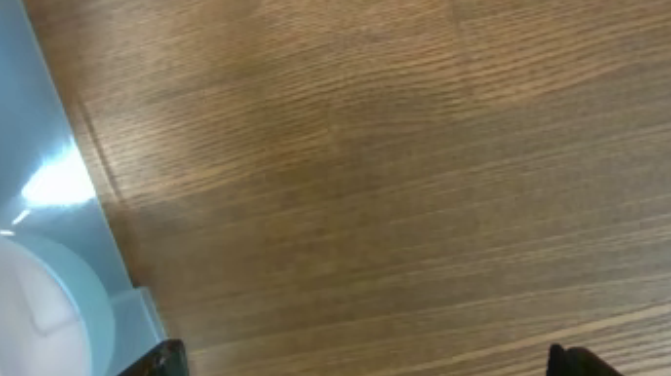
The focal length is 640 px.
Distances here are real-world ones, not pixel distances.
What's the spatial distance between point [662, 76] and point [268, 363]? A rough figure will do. Just about 0.25 m.
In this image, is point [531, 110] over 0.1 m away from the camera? Yep
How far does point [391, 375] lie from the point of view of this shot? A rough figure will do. 0.34 m, roughly.
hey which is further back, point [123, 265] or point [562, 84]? I think point [123, 265].
